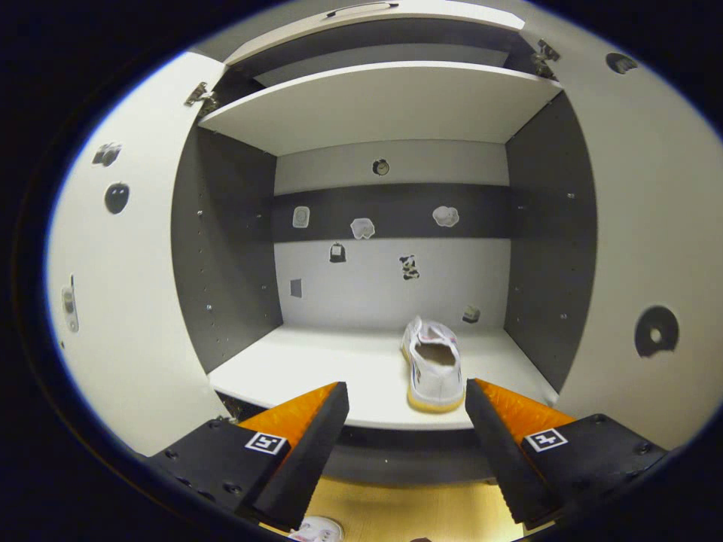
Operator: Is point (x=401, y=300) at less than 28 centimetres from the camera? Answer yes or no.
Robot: No
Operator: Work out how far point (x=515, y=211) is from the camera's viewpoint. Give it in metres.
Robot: Roughly 0.357 metres from the viewpoint.
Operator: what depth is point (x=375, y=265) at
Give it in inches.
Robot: Depth: 18.1 inches.
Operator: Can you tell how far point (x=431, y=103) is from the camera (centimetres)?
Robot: It's about 26.1 centimetres away.
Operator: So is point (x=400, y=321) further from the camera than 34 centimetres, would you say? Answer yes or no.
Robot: Yes
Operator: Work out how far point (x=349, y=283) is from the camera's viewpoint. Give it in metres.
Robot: Maybe 0.479 metres.
